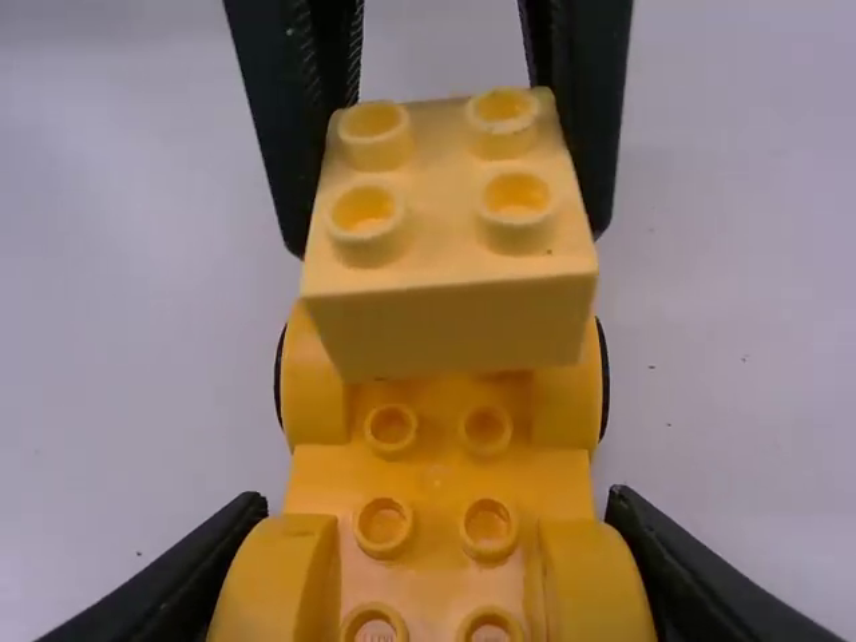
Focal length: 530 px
For my lab report, what is the width of the pale block?
a: 2 cm
b: 3 cm
-> b
What distance separates the pale block from the camera?
a: 15 cm
b: 6 cm
c: 10 cm
d: 24 cm
-> b
